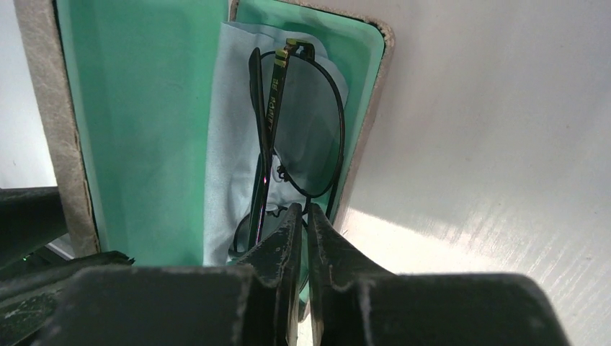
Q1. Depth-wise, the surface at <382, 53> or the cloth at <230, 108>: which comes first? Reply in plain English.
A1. The surface at <382, 53> is closer to the camera.

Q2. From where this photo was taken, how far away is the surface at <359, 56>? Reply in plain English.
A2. It's 12.3 cm away.

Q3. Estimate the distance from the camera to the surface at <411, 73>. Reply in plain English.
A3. Its depth is about 11.8 cm.

